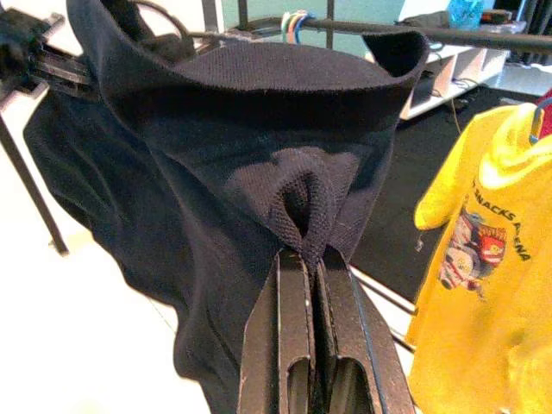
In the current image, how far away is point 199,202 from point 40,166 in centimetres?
24.2

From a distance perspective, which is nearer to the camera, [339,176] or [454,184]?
[339,176]

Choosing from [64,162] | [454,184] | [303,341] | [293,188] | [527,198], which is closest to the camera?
[303,341]

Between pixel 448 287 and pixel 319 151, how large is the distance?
542 mm

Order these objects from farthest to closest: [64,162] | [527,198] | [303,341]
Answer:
[527,198] > [64,162] > [303,341]

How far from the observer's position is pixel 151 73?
0.118 meters

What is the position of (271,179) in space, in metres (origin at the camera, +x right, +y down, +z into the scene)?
(-0.001, -0.006, 0.103)

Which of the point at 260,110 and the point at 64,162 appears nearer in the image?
the point at 260,110

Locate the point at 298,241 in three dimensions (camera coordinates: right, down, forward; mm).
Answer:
(6, 10, 92)

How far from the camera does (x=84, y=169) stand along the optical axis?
27.7cm

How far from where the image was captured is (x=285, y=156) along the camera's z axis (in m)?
0.107

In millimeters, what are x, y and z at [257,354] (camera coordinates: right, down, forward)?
(-3, 30, 68)

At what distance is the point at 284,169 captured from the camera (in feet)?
0.335

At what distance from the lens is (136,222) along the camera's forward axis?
0.250 metres

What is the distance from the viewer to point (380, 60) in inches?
5.42

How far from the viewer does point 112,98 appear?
13.6 centimetres

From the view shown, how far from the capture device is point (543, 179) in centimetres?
40.9

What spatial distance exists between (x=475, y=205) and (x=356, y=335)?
1.646 ft

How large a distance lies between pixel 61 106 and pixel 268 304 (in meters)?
0.256

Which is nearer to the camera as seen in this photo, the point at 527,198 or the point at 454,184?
the point at 527,198

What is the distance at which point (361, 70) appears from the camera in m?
0.127

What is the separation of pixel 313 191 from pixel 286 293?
1.24 inches

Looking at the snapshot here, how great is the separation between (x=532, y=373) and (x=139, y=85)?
56.7 centimetres
